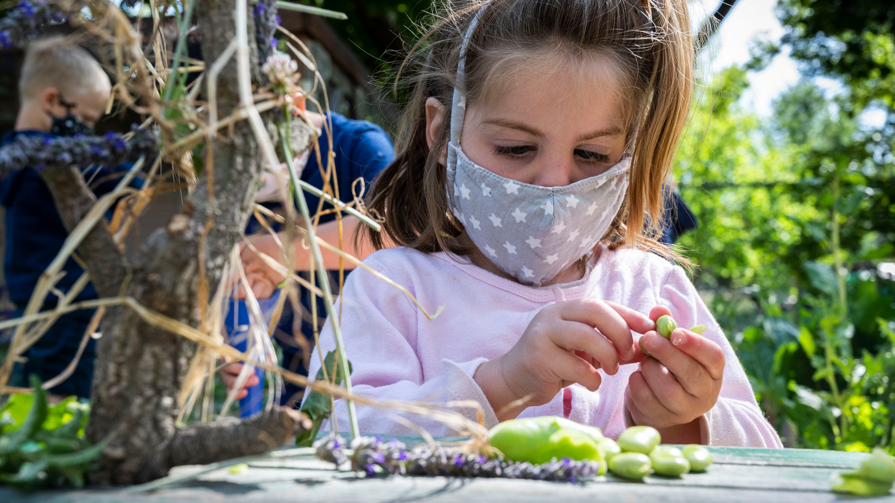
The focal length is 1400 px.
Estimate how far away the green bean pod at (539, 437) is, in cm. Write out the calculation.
Endpoints: (489, 442), (603, 436)
Physical span ≈ 5.2 cm
Apparent span = √((603 − 489)² + (442 − 436)²) = 114 px
Depth = focal length × physical span / apparent span = 1400 × 5.2 / 114 = 63.9 cm
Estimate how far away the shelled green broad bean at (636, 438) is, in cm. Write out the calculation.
Endpoints: (618, 436), (660, 442)
Physical span ≈ 2.1 cm
Apparent span = √((660 − 618)² + (442 − 436)²) = 42 px
Depth = focal length × physical span / apparent span = 1400 × 2.1 / 42 = 70.0 cm
